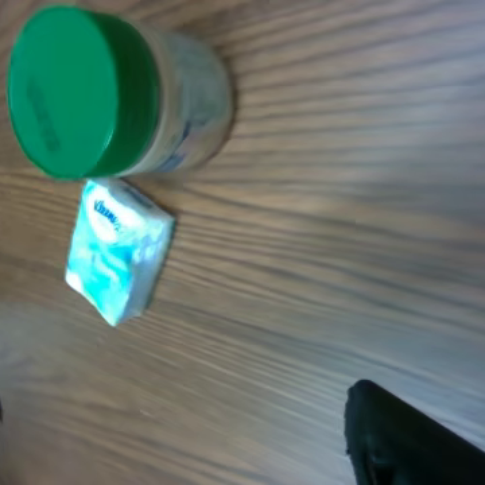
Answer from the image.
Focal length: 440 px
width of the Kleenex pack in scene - 5.8cm
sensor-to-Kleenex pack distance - 24.6cm
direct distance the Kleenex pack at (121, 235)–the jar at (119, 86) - 10.6cm
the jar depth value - 15.4cm
